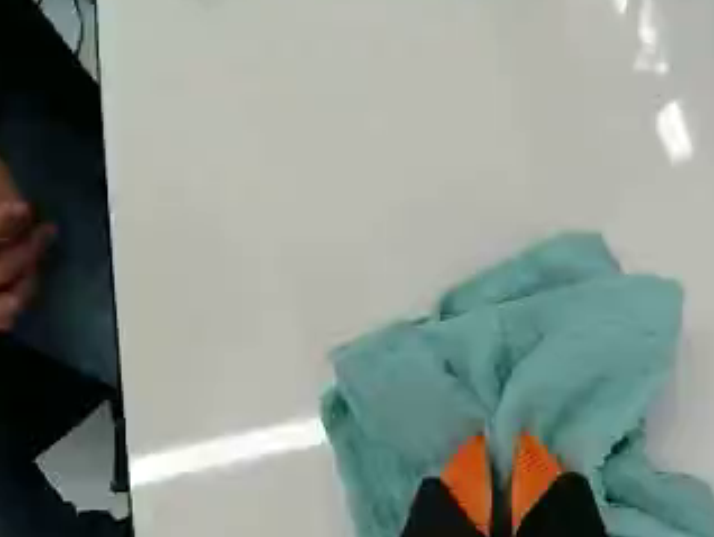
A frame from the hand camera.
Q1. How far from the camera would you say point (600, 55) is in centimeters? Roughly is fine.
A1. 28

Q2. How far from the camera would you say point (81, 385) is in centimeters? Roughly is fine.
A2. 70

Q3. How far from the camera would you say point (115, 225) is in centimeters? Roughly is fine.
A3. 32

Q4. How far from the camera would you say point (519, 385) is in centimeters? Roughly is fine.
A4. 18

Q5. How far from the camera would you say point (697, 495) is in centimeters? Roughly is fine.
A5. 17

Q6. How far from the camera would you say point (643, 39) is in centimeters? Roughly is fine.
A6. 28

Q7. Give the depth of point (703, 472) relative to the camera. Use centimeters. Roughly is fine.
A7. 19

